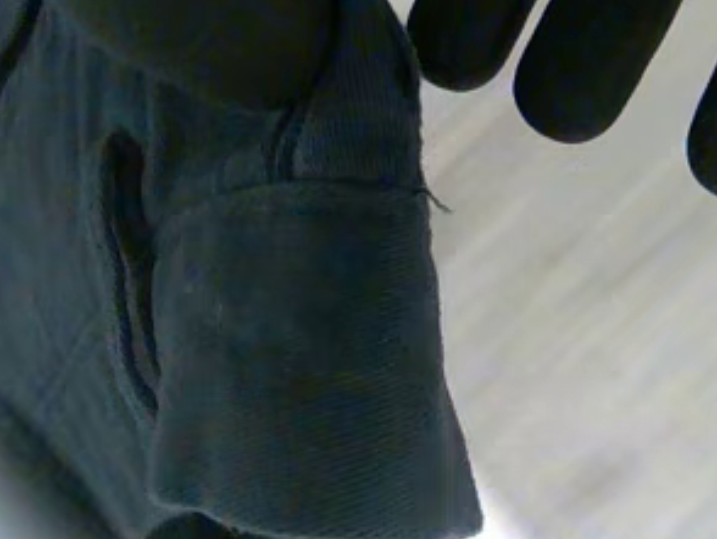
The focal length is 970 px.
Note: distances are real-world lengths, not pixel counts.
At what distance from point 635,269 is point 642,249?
0.012m

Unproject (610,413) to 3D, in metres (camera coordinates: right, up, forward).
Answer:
(0.148, -0.084, 0.562)

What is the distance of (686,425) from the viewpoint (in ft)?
1.781

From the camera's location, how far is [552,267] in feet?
1.881

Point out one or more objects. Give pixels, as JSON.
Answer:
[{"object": "thick hemmed cuff", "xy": [296, 369]}]

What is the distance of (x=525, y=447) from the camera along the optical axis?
0.585 m

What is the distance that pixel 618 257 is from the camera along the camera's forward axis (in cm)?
55.6

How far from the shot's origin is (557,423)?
0.576 m

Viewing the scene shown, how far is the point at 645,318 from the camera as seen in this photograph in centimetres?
55.0

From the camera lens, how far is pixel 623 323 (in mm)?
556

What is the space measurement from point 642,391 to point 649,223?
9.7 cm

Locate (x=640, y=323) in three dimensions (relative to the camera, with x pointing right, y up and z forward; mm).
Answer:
(163, -31, 552)

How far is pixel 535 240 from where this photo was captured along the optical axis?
1.893 feet
